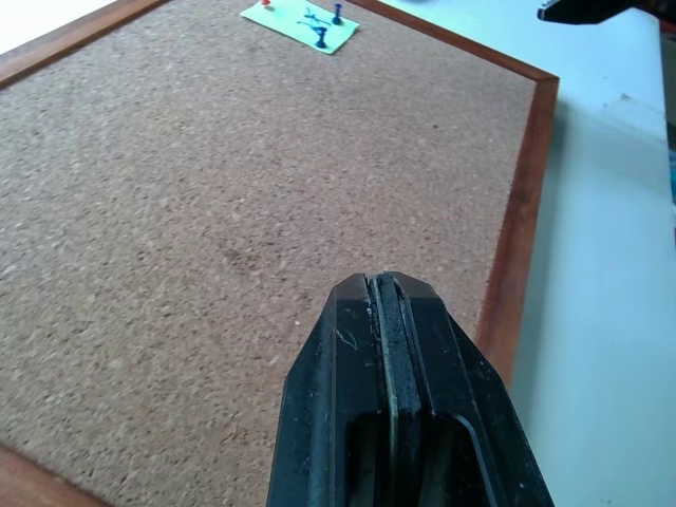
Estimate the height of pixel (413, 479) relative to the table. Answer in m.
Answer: Measured up from the table, pixel (413, 479) is at 0.077 m.
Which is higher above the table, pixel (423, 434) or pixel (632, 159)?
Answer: The one that's higher is pixel (423, 434).
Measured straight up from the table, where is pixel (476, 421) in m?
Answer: Relative to the table, the height of pixel (476, 421) is 0.088 m.
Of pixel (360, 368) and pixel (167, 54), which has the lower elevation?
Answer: Of pixel (360, 368) and pixel (167, 54), pixel (167, 54) is lower.
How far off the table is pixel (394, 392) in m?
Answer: Measured up from the table, pixel (394, 392) is at 0.085 m.
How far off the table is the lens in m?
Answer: The camera is 0.144 m above the table.
